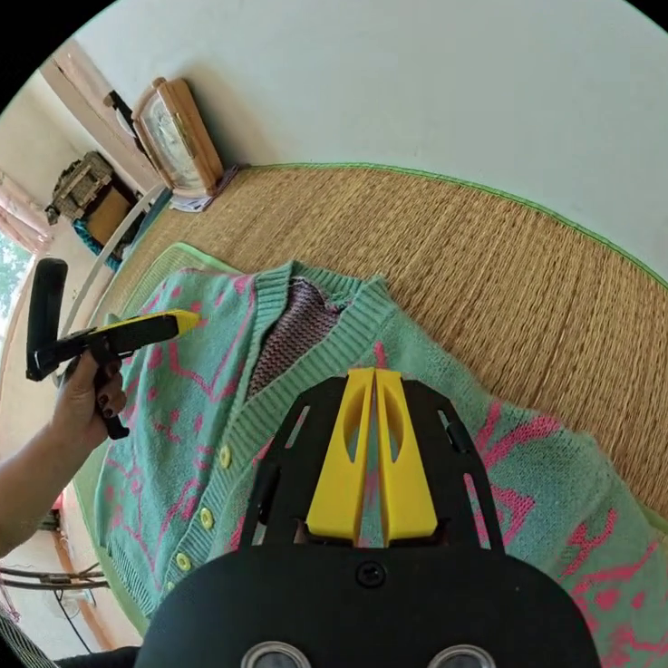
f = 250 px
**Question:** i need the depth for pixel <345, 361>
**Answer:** 21.3cm

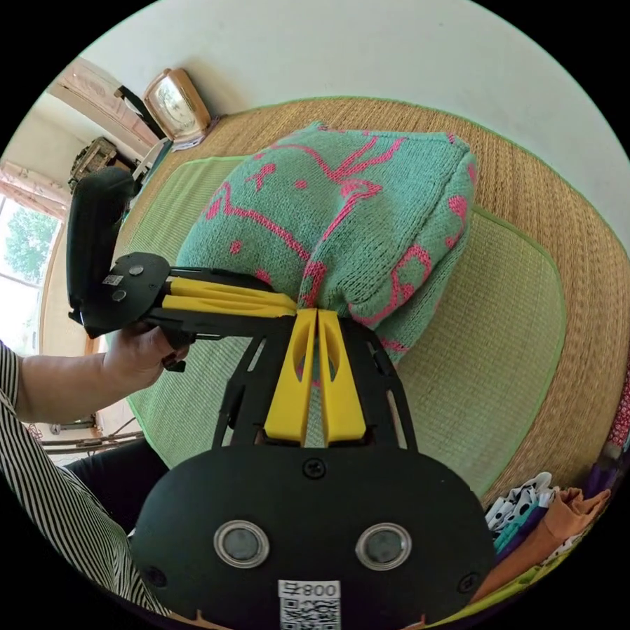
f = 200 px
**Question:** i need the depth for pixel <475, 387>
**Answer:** 16.4cm

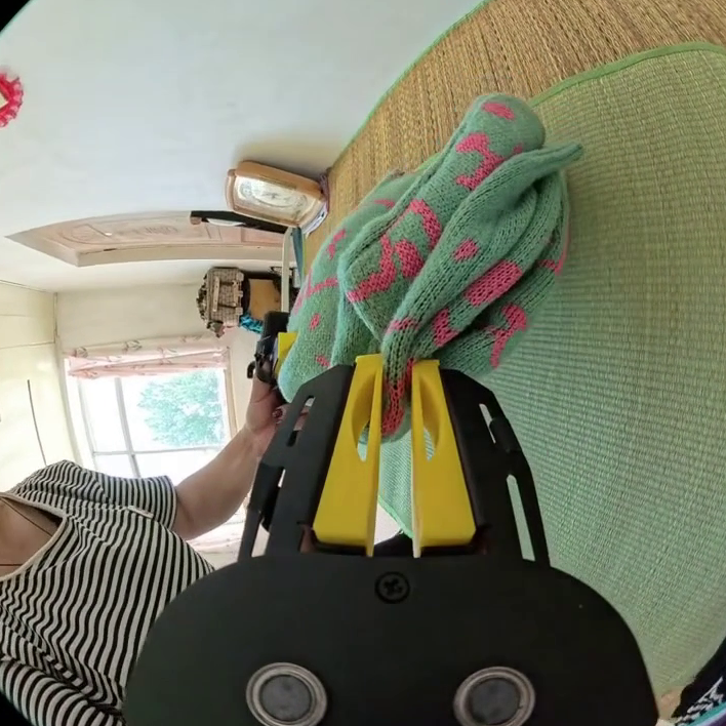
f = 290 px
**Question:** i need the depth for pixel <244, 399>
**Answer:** 294.8cm

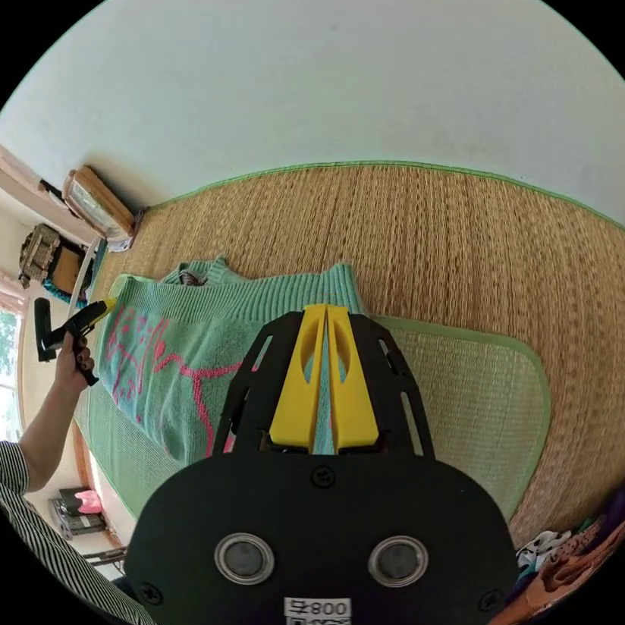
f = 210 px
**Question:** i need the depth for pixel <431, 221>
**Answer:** 23.3cm

